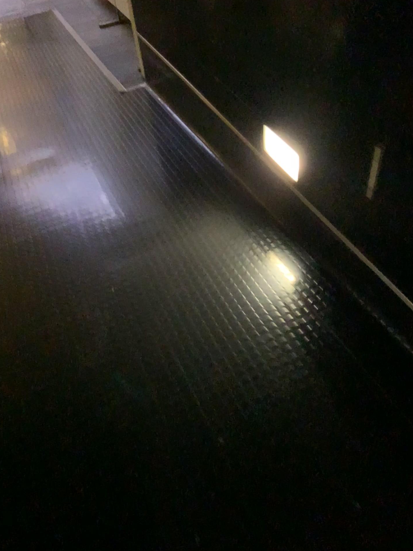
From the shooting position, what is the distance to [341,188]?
145 cm

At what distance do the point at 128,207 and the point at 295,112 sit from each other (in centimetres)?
96

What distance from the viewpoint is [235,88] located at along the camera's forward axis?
1.89 m

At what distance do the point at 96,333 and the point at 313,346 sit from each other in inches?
29.4

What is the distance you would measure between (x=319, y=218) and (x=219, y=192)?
0.67m

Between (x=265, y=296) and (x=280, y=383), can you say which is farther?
(x=265, y=296)

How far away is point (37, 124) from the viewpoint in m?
2.95

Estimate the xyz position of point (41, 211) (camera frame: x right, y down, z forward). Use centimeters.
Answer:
(-80, -31, 225)

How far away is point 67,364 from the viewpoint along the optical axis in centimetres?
156

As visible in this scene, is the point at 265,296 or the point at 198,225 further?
the point at 198,225

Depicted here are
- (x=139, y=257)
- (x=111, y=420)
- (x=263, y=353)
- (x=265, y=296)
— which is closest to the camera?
(x=111, y=420)

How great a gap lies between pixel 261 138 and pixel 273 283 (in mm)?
610

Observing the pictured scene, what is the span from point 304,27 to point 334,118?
262mm

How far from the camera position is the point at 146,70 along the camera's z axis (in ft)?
10.2

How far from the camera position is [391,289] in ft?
4.63

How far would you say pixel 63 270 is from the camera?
6.26 ft

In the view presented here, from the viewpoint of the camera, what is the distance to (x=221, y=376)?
1453 millimetres

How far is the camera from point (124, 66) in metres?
3.89

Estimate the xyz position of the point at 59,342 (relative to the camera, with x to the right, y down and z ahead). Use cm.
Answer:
(-52, 23, 163)

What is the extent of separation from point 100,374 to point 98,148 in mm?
1559

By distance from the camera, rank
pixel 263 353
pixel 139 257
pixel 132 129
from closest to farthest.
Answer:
1. pixel 263 353
2. pixel 139 257
3. pixel 132 129

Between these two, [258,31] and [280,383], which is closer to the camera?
[280,383]

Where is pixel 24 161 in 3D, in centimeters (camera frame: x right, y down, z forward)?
(-104, -65, 263)
